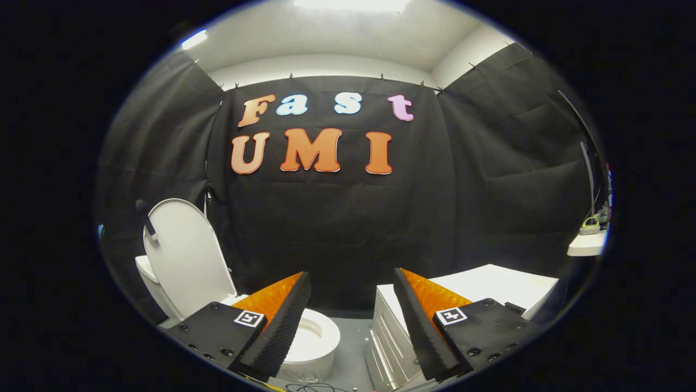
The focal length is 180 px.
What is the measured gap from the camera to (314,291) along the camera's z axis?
3.864ft

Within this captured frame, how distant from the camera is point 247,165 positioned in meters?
1.10

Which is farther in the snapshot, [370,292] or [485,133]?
[370,292]

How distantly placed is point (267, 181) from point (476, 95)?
1.68 meters

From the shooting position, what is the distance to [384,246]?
3.770 ft

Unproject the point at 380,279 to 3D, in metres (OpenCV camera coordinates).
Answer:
(0.196, 0.630, 1.166)

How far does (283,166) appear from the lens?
1.10 meters

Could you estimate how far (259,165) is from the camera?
1.10 m

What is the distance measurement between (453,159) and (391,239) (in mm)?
791

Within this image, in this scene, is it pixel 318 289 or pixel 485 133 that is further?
pixel 318 289

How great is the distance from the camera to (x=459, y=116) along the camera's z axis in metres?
1.01

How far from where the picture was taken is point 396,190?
1130mm

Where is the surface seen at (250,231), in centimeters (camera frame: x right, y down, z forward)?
(-75.9, 23.5, 114.3)

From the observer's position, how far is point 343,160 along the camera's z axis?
3.660ft

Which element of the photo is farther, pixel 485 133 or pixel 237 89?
pixel 237 89

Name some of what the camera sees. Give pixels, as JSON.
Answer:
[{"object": "toilet lid", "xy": [182, 255]}, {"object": "small white shelf", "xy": [587, 245]}, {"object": "white cabinet", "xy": [389, 337]}, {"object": "cistern", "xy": [147, 271]}, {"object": "toilet bowl", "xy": [316, 341]}]

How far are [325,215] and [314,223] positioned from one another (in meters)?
0.10

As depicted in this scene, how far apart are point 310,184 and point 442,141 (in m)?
1.00
